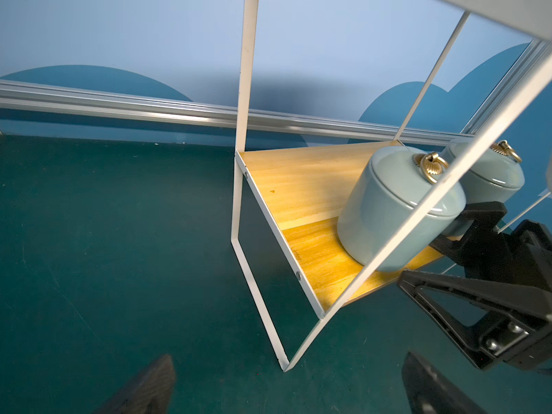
How would the gripper need to translate, in its own coordinates, for its tips to touch the end grey-blue canister at (393, 183)? Give it in centimeters. Answer in a sentence.
Answer: To touch the end grey-blue canister at (393, 183), the robot must shift its gripper 7.2 centimetres to the right, 3.9 centimetres up and 9.0 centimetres forward.
